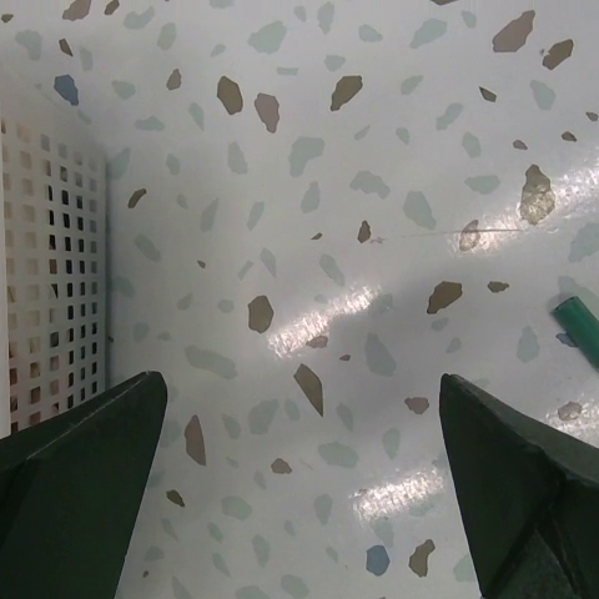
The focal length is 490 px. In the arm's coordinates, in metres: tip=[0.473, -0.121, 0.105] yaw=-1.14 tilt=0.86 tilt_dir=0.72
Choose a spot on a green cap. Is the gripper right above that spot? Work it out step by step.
Green cap: at (582, 325)
Spot straight below the gripper: (366, 348)
Offset right in the image ≈ 0.093 m
Offset up in the image ≈ 0.013 m
Image right, in the arm's axes = (cos(yaw), sin(yaw)) = (cos(-1.14), sin(-1.14)) = (0.418, -0.909)
Image up, in the arm's axes = (-sin(yaw), cos(yaw)) = (0.909, 0.418)
Move = offset right · image right + offset up · image up = 0.093 · (0.418, -0.909) + 0.013 · (0.909, 0.418) = (0.051, -0.079) m
Target = tip + move = (0.473, -0.121) + (0.051, -0.079) = (0.524, -0.200) m
Distance to move = √(0.051² + (-0.079)²) = 0.094 m
Lined up (within 0.02 m)? 0.094 ≥ 0.02, so no
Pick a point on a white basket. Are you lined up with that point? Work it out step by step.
White basket: at (35, 167)
Spot straight below the gripper: (366, 348)
Offset right in the image ≈ -0.122 m
Offset up in the image ≈ 0.078 m
Image right, in the arm's axes = (cos(yaw), sin(yaw)) = (cos(-1.14), sin(-1.14)) = (0.418, -0.909)
Image up, in the arm's axes = (-sin(yaw), cos(yaw)) = (0.909, 0.418)
Move = offset right · image right + offset up · image up = -0.122 · (0.418, -0.909) + 0.078 · (0.909, 0.418) = (0.020, 0.144) m
Target = tip + move = (0.473, -0.121) + (0.020, 0.144) = (0.493, 0.023) m
Distance to move = √(0.020² + 0.144²) = 0.145 m
Lined up (within 0.02 m)? 0.145 ≥ 0.02, so no
